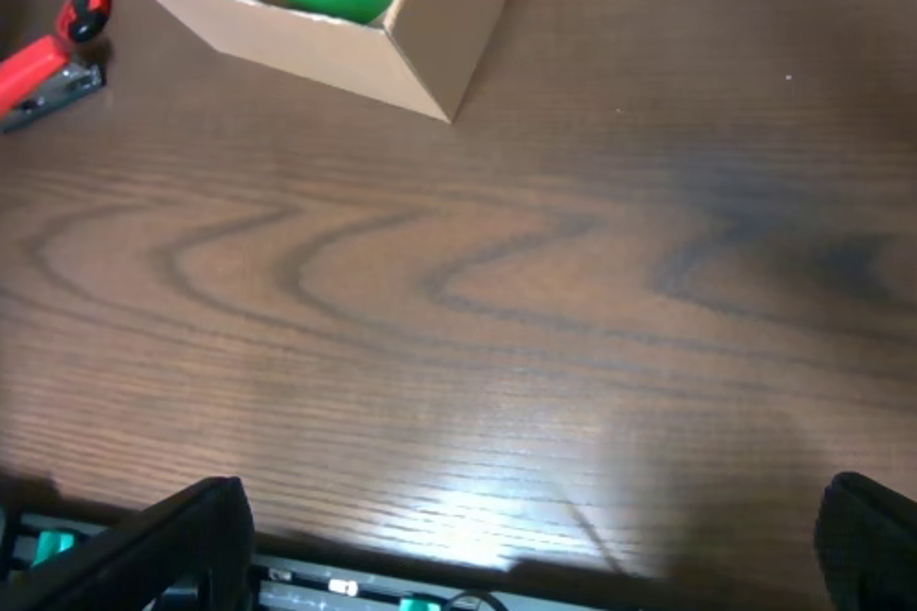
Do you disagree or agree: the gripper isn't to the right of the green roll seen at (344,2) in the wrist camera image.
disagree
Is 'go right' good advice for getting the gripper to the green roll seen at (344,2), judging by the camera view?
no
